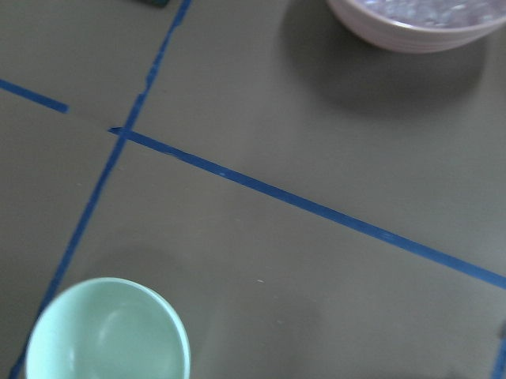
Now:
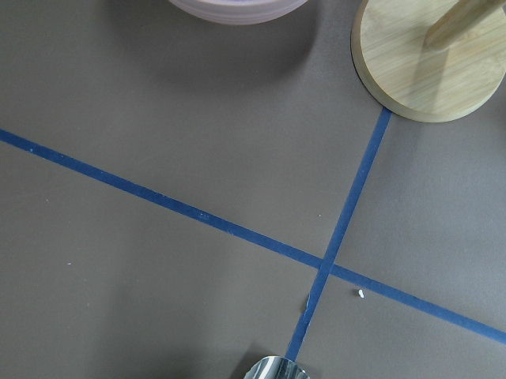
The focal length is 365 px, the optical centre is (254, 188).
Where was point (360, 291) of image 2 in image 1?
out of view
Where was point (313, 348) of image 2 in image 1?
out of view
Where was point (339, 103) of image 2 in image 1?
out of view
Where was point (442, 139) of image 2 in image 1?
out of view
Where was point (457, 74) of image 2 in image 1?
out of view
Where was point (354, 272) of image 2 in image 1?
out of view
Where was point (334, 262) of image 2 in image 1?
out of view
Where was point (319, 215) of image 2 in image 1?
out of view
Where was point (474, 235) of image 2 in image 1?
out of view
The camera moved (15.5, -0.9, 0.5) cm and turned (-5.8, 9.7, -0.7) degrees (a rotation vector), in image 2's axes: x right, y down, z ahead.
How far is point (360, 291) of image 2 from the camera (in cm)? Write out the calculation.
Same point in image 1: out of view, so can't triangulate
Estimated depth ≈ 33.5 cm
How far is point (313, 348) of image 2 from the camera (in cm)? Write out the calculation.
Same point in image 1: out of view, so can't triangulate
Estimated depth ≈ 33.0 cm
